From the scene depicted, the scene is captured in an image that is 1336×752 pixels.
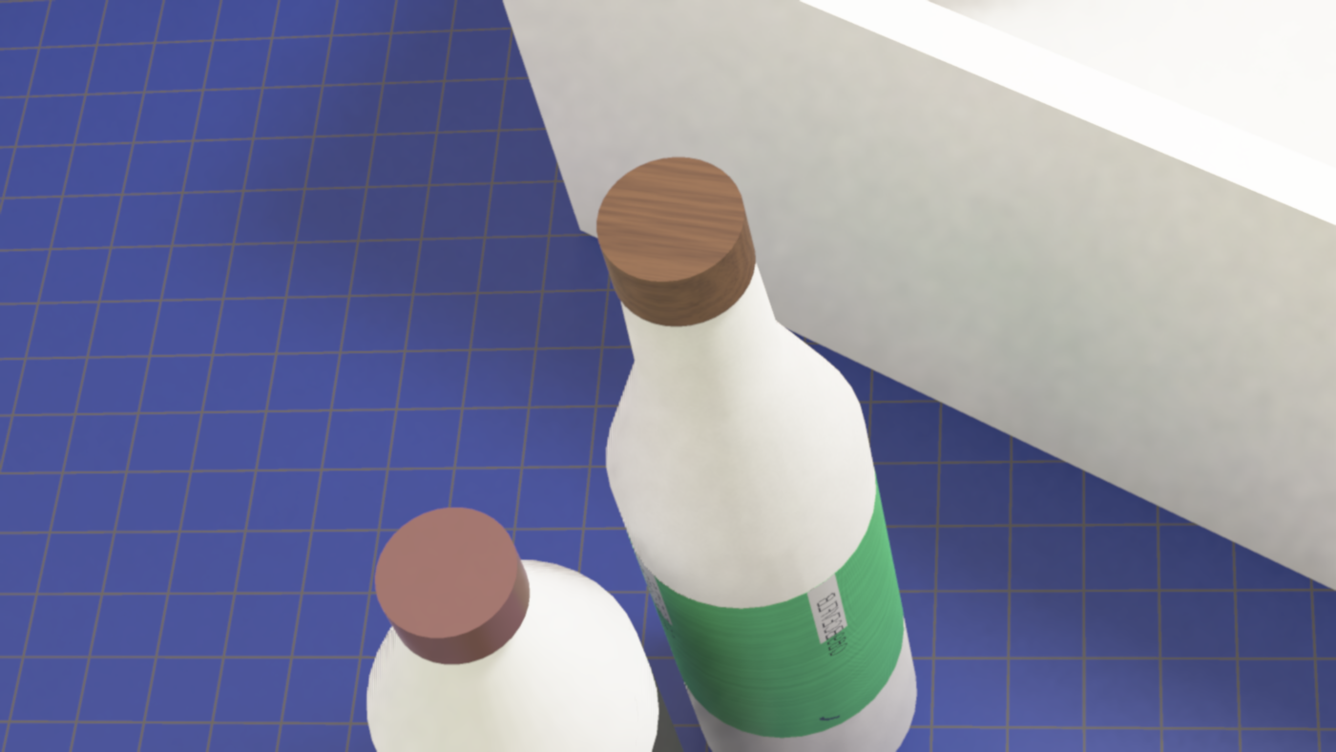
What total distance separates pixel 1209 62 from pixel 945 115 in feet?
0.657

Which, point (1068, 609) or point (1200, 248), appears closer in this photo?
point (1200, 248)

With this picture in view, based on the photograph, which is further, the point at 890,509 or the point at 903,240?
the point at 890,509

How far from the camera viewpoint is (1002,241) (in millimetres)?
681

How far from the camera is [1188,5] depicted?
83.1 cm

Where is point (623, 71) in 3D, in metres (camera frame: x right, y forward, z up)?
(-0.012, 0.726, 0.082)

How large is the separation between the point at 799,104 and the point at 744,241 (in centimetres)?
15.0

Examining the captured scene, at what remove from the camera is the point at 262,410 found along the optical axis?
2.669 feet

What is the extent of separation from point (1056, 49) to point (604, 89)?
164 mm

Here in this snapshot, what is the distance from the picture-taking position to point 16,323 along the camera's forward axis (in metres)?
0.845

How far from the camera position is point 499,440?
795 mm

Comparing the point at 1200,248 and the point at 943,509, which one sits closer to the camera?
the point at 1200,248

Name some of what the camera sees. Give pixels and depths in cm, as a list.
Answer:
- bottle [747, 485]: 59.1 cm

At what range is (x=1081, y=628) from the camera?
0.734 m

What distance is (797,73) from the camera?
26.46 inches

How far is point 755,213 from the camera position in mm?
749

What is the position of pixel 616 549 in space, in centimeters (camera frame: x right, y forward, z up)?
(-1.4, 77.0, -4.9)

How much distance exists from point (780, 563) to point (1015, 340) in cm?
13.9
